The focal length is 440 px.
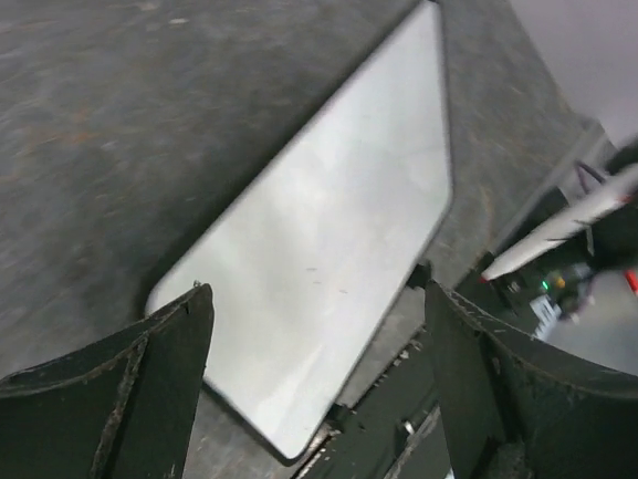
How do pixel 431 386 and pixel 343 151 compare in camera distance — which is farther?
pixel 431 386

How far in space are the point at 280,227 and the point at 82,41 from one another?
0.231 m

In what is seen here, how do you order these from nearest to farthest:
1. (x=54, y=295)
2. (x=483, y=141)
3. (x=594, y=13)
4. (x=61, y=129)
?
(x=54, y=295) < (x=61, y=129) < (x=483, y=141) < (x=594, y=13)

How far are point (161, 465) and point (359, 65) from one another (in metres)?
0.224

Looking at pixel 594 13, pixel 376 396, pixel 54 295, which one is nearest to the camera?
pixel 54 295

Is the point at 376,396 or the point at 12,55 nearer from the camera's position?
the point at 12,55

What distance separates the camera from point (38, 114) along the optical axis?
0.299 metres

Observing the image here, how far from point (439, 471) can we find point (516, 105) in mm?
471

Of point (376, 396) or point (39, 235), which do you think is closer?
point (39, 235)

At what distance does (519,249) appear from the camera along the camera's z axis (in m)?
0.194

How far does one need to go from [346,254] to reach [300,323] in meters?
0.057

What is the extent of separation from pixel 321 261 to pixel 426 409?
0.721 ft

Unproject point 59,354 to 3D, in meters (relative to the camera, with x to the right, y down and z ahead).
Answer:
(-0.165, 0.073, 0.275)

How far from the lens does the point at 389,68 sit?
276 millimetres

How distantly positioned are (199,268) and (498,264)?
0.137 m

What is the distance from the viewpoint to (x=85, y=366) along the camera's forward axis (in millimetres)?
77

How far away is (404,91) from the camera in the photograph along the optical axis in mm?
300

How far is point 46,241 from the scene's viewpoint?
285 millimetres

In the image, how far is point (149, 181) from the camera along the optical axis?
12.82 inches

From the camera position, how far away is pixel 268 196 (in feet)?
0.711

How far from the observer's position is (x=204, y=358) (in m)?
0.139

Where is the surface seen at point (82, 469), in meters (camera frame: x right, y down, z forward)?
(-0.039, 0.038, 0.071)

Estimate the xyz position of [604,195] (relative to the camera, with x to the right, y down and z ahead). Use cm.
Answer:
(11.3, -1.8, 17.0)
